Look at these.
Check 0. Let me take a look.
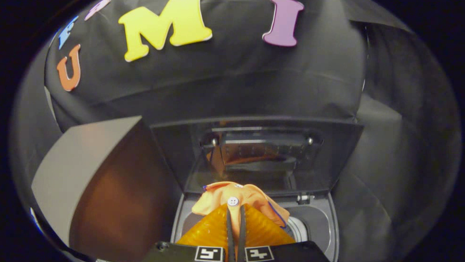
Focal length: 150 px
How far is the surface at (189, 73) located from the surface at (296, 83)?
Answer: About 42.0 cm.
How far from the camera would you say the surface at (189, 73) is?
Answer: About 52.6 cm.
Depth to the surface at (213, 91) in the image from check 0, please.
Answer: About 58.7 cm.
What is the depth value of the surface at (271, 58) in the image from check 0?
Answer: About 50.4 cm.
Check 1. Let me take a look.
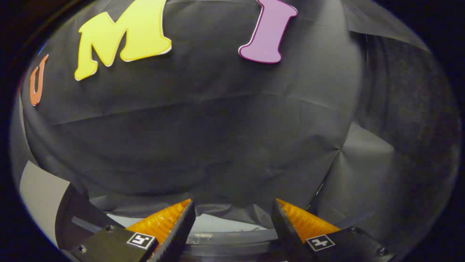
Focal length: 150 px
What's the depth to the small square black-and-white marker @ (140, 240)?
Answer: About 5.3 cm.
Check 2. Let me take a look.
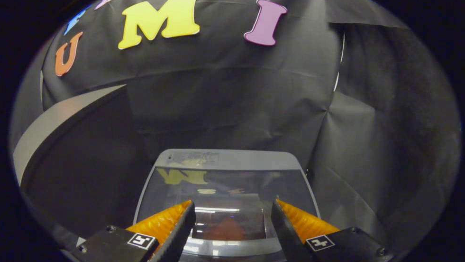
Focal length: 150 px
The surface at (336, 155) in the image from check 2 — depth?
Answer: About 49.8 cm.
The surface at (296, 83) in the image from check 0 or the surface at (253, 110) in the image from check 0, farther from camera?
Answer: The surface at (253, 110) in the image from check 0.
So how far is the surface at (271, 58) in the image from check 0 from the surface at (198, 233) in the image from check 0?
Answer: About 60.4 cm.
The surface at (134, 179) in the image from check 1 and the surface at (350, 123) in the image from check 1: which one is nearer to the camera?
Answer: The surface at (350, 123) in the image from check 1.
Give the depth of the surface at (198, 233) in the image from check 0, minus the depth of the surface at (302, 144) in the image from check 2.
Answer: -54.7 cm.
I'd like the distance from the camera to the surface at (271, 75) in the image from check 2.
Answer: About 53.5 cm.
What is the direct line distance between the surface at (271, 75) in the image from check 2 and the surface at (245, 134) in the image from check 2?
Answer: About 29.5 cm.
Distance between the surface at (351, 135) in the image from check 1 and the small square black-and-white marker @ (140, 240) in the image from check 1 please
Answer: About 60.6 cm.
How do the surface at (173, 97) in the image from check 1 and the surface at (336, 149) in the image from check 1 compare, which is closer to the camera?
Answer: The surface at (173, 97) in the image from check 1.
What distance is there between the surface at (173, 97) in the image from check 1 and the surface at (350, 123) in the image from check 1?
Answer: About 59.3 cm.
